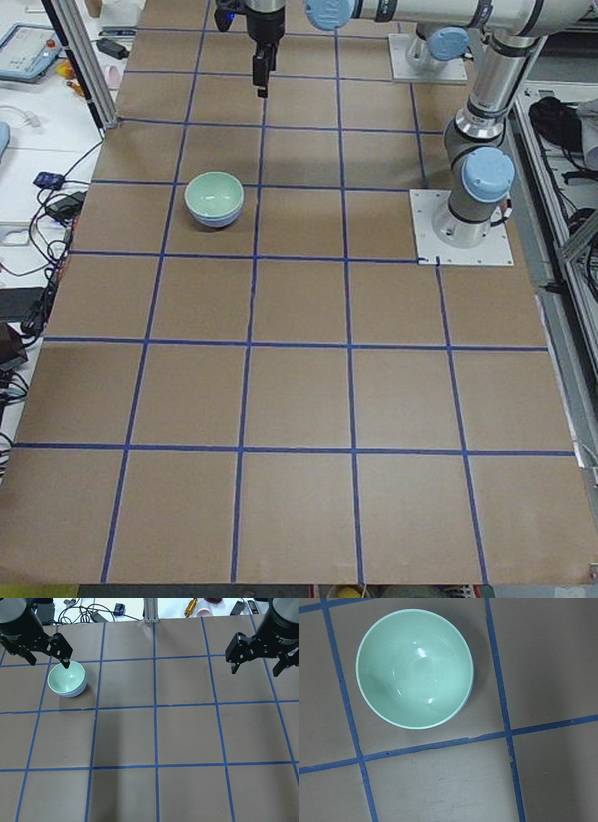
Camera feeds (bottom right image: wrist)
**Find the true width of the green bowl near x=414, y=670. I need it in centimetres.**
15.1 centimetres.

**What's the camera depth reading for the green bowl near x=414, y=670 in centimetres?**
45.5 centimetres.

